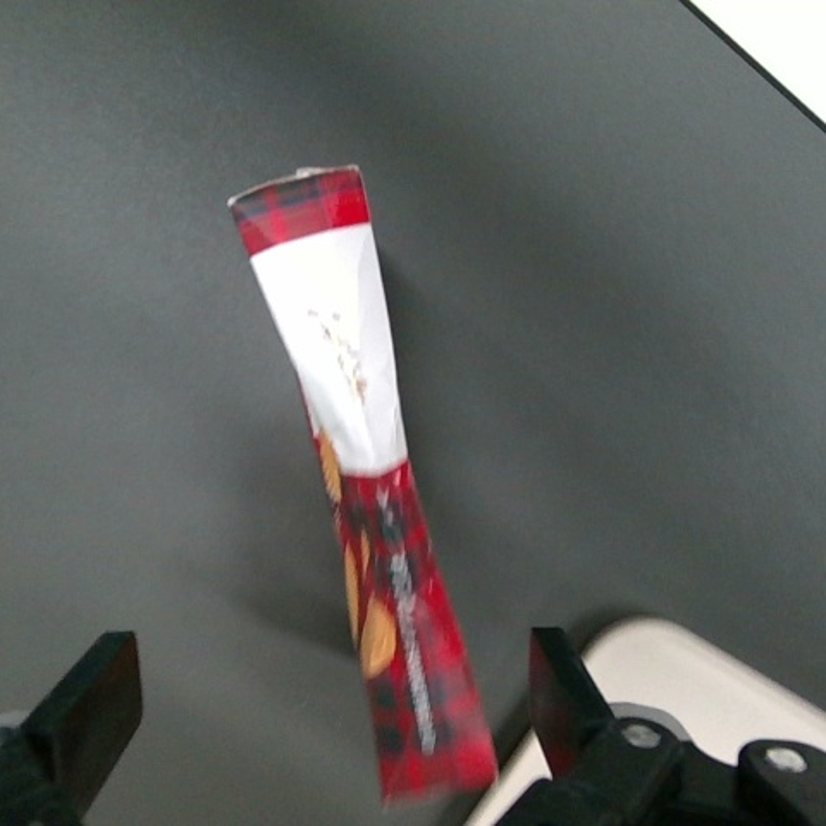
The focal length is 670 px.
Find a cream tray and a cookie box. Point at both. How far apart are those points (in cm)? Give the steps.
Cream tray: at (708, 690), depth ≈ 33.5 cm
Cookie box: at (365, 499), depth ≈ 21.2 cm
Gap across the image ≈ 20.4 cm
Depth gap = 33.5 - 21.2 = 12.3 cm
Straight-line distance = √(gap across the image² + depth gap²) = √(20.4² + 12.3²) = 23.8 cm
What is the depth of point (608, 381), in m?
0.32
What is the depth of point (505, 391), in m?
0.32
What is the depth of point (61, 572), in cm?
31.8
